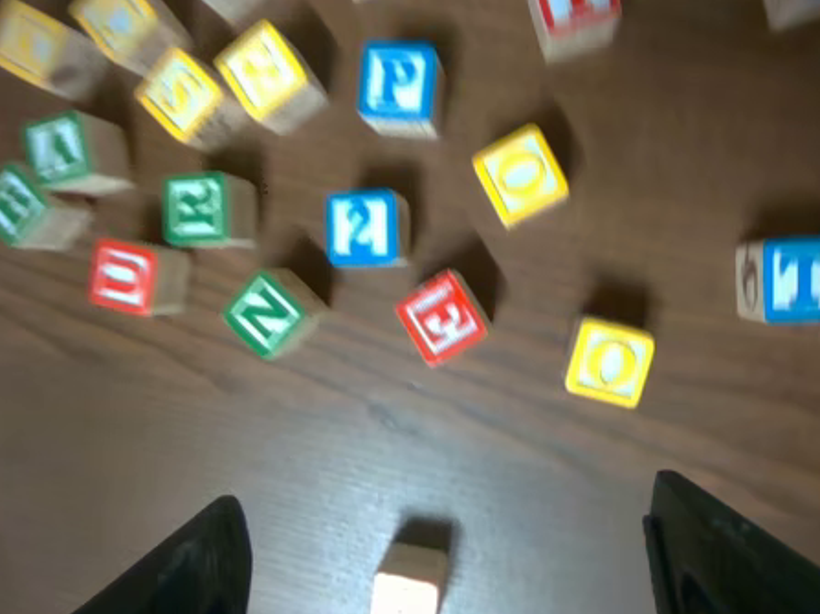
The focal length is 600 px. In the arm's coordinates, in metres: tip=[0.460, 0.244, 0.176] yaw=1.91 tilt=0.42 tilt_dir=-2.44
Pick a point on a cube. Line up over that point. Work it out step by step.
Cube: pixel (613, 349)
Spot straight below the gripper: (494, 375)
Error right in the picture ≈ 0.049 m
Error up in the picture ≈ 0.016 m
Picture right, in the arm's axes = (cos(yaw), sin(yaw)) = (cos(1.91), sin(1.91)) = (-0.333, 0.943)
Picture up, in the arm's axes = (-sin(yaw), cos(yaw)) = (-0.943, -0.333)
Move = error right × picture right + error up × picture up = 0.049 × (-0.333, 0.943) + 0.016 × (-0.943, -0.333) = (-0.031, 0.041) m
Target = tip + move = (0.460, 0.244) + (-0.031, 0.041) = (0.429, 0.285) m
Distance to move = √((-0.031)² + 0.041²) = 0.051 m
Lined up before the move (within 0.02 m)? 0.051 ≥ 0.02, so no
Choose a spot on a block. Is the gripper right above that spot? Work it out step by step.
Block: pixel (523, 182)
Spot straight below the gripper: (494, 375)
Error right in the picture ≈ 0.013 m
Error up in the picture ≈ 0.082 m
Picture right, in the arm's axes = (cos(yaw), sin(yaw)) = (cos(1.91), sin(1.91)) = (-0.333, 0.943)
Picture up, in the arm's axes = (-sin(yaw), cos(yaw)) = (-0.943, -0.333)
Move = error right × picture right + error up × picture up = 0.013 × (-0.333, 0.943) + 0.082 × (-0.943, -0.333) = (-0.082, -0.015) m
Target = tip + move = (0.460, 0.244) + (-0.082, -0.015) = (0.378, 0.229) m
Distance to move = √((-0.082)² + (-0.015)²) = 0.083 m
Lined up (within 0.02 m)? 0.083 ≥ 0.02, so no
